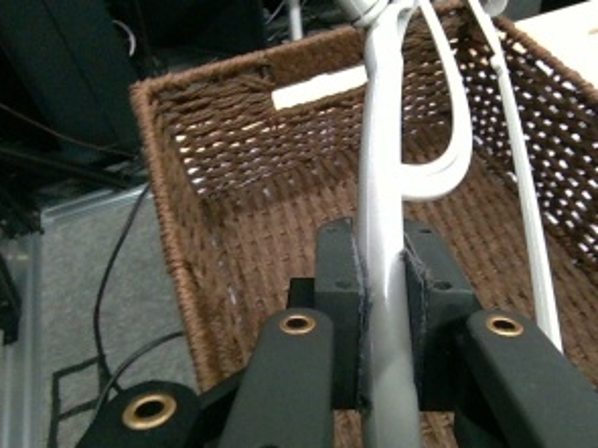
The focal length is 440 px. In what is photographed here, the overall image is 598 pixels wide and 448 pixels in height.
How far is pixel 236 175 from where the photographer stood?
0.38 meters

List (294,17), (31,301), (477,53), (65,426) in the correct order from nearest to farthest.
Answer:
(477,53) < (65,426) < (31,301) < (294,17)

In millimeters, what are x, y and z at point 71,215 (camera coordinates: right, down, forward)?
(-661, -24, 1342)

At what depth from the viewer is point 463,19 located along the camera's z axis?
340 mm

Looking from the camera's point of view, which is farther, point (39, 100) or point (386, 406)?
point (39, 100)

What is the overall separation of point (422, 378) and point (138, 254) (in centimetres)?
124.5

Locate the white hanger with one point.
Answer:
(390,187)

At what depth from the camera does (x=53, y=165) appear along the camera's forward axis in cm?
126.1

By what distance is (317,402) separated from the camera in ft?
0.18

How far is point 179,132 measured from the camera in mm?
328

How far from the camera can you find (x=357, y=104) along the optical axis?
36.8 cm

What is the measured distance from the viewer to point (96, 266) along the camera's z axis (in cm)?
122.2

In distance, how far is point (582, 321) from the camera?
0.28 meters

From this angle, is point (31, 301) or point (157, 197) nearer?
point (157, 197)

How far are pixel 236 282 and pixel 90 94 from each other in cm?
113.7

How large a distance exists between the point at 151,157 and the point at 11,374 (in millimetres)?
1049

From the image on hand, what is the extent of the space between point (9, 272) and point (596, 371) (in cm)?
128.2

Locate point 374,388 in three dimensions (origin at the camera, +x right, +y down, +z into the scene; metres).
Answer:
(0.014, 0.030, 0.079)
